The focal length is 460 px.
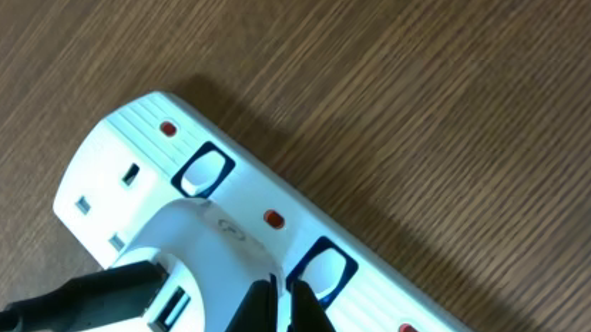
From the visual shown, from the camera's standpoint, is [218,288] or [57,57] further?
[57,57]

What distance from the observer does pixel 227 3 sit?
189mm

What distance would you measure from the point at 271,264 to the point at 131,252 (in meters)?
0.039

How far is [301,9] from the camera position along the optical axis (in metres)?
0.177

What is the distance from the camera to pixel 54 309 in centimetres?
9.9

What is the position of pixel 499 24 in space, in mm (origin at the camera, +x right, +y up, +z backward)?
(68, 47, -152)

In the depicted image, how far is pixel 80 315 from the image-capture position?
104 millimetres

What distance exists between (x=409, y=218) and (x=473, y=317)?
0.036 meters

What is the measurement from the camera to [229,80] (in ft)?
0.614

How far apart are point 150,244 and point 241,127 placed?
71mm

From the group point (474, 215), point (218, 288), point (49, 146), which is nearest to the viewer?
point (218, 288)

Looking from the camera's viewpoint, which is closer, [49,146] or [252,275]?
[252,275]

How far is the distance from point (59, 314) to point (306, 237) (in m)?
0.075

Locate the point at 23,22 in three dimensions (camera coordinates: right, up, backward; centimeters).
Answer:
(-14.2, 7.5, -23.1)

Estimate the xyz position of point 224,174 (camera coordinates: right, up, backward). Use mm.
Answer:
(-25, -3, -161)

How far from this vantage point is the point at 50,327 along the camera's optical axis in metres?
0.099

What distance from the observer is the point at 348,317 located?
0.141 m

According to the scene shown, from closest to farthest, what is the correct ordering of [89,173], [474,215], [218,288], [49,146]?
[218,288], [474,215], [89,173], [49,146]

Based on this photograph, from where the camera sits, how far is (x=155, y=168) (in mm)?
166

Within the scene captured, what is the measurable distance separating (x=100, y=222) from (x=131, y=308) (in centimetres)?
6.6

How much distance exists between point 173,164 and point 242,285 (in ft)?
0.204

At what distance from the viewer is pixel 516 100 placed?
0.150 metres

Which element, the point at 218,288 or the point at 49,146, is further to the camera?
the point at 49,146
